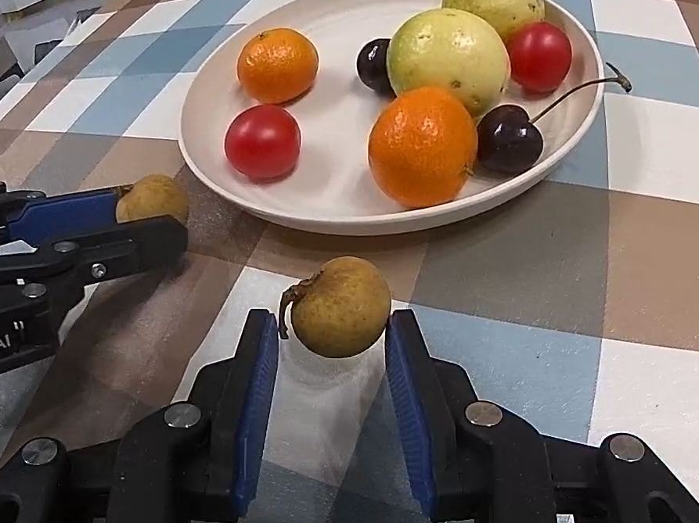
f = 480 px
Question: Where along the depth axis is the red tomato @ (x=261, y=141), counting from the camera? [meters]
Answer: 0.208

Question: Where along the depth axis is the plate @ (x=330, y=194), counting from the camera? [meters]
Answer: 0.213

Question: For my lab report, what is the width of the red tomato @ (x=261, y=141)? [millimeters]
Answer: 34

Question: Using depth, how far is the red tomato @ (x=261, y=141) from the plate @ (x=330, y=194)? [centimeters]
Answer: 3.9

